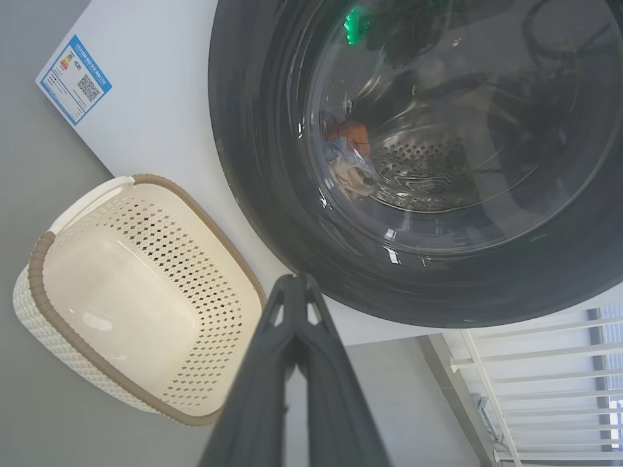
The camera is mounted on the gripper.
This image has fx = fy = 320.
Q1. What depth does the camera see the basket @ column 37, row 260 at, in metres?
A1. 0.275 m.

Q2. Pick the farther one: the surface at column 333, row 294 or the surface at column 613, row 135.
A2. The surface at column 333, row 294.

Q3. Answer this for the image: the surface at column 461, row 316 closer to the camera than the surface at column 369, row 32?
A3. No.

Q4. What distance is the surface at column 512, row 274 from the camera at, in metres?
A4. 0.355 m.

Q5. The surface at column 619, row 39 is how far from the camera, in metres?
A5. 0.233 m.

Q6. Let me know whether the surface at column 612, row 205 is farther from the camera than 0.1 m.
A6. Yes.

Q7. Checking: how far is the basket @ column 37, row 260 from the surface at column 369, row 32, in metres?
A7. 0.370 m.

